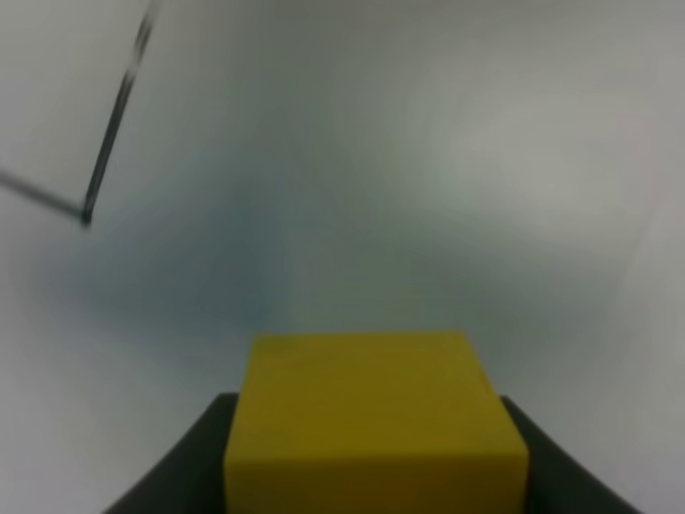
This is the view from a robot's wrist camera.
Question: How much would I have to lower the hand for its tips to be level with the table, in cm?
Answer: The tips are 6.3 cm up.

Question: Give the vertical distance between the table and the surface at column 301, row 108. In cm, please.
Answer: Its height is 0.0 cm.

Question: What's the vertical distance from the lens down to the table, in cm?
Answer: The camera is at 17.6 cm.

